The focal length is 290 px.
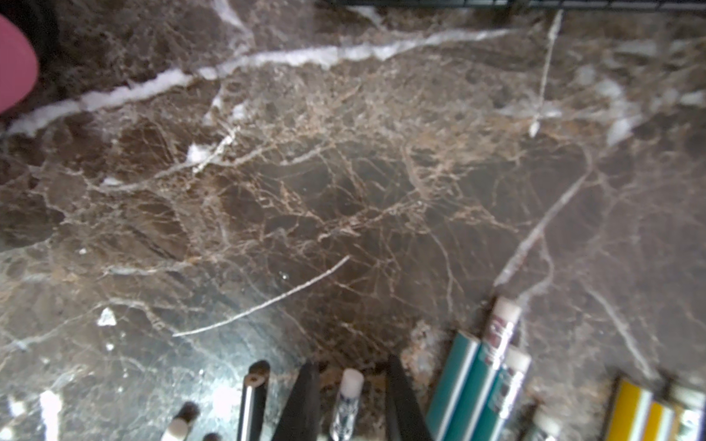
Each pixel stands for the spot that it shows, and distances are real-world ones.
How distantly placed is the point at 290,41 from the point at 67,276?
4.30 inches

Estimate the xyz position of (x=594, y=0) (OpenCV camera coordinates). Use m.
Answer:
(0.073, -0.063, 0.093)

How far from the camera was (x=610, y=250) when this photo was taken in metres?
0.10

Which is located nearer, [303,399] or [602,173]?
[303,399]

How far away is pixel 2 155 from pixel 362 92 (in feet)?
0.42

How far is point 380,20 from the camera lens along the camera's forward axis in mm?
95

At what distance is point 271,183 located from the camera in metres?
0.10

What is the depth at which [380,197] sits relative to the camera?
0.324ft

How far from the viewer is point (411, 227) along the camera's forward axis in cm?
10.0

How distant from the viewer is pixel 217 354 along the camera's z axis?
10.0cm

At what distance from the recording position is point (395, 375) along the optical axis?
89 millimetres

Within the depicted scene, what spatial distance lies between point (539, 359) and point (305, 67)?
12.0 centimetres

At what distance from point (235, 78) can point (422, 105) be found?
63mm

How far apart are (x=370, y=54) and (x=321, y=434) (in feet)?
0.40

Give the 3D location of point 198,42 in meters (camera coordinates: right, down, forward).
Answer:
(-0.052, -0.056, 0.093)

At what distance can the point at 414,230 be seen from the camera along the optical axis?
0.10 m

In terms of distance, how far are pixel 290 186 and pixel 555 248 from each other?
0.09 metres

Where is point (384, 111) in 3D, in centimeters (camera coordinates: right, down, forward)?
(1.0, -3.4, 9.7)

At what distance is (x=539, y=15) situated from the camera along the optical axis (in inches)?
3.83
